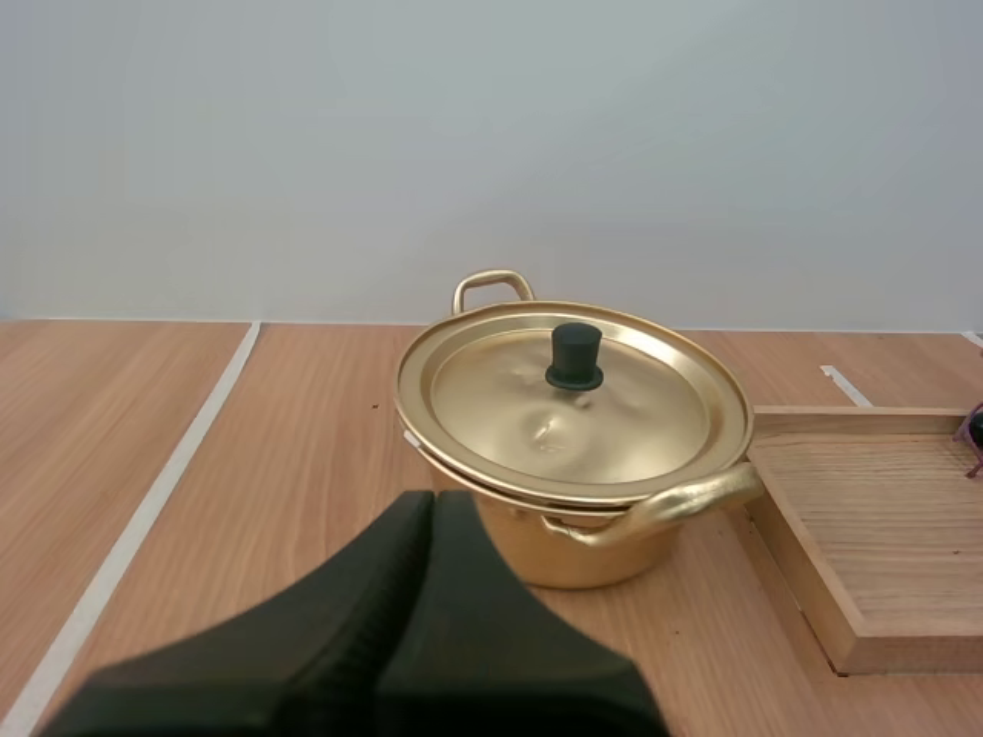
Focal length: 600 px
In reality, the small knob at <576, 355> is 2.1cm wide.
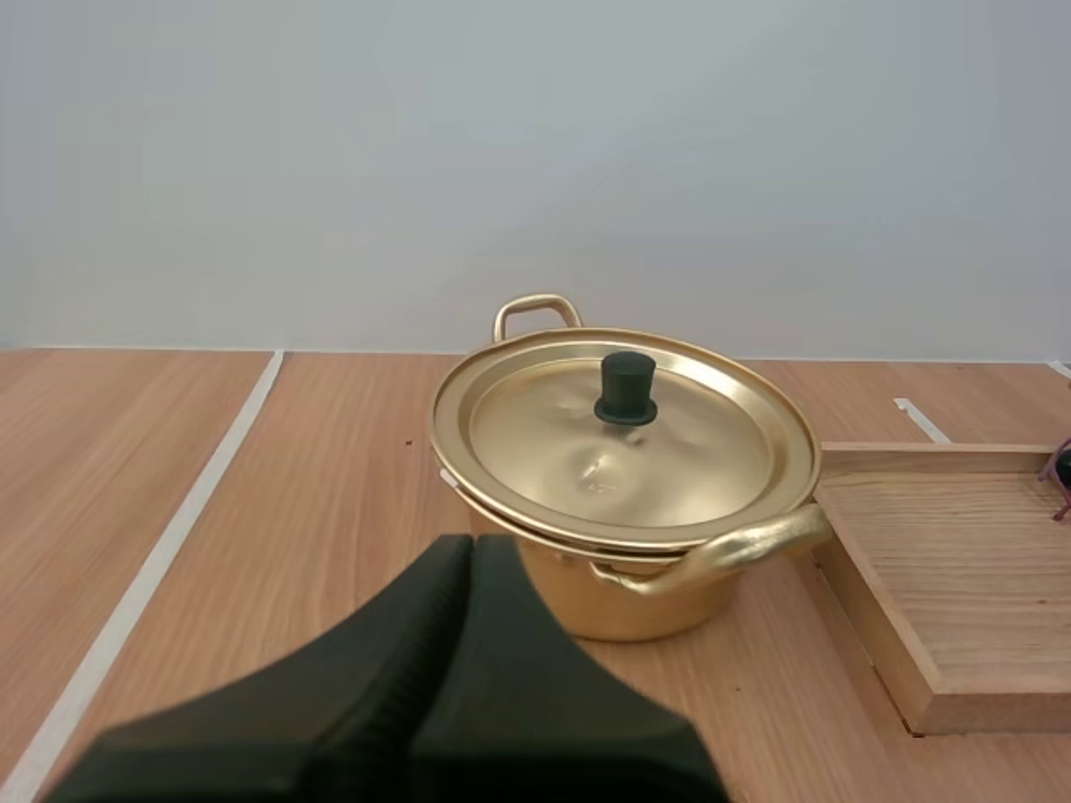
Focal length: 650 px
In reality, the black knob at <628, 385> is 2.1cm wide.
